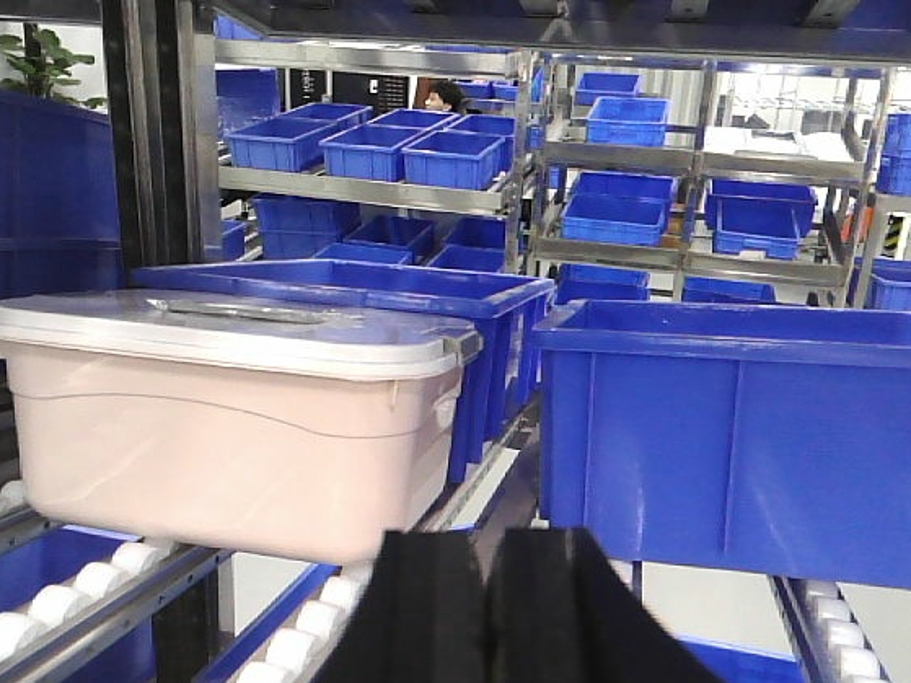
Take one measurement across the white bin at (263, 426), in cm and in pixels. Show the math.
Real size ≈ 30.0 cm
Endpoints: (13, 405), (449, 443)
Size in pixels = √((449 − 13)² + (443 − 405)²) = 438 px
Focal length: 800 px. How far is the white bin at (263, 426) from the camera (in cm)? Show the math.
Distance = focal length × real size ÷ size in pixels = 800 × 30.0 ÷ 438 = 54.8 cm
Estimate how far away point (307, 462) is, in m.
0.50
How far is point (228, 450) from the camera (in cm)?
51.3
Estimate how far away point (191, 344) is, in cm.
48.7
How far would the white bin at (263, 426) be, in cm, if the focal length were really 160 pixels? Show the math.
Distance = focal length × real size ÷ size in pixels = 160 × 30.0 ÷ 438 = 11.0 cm
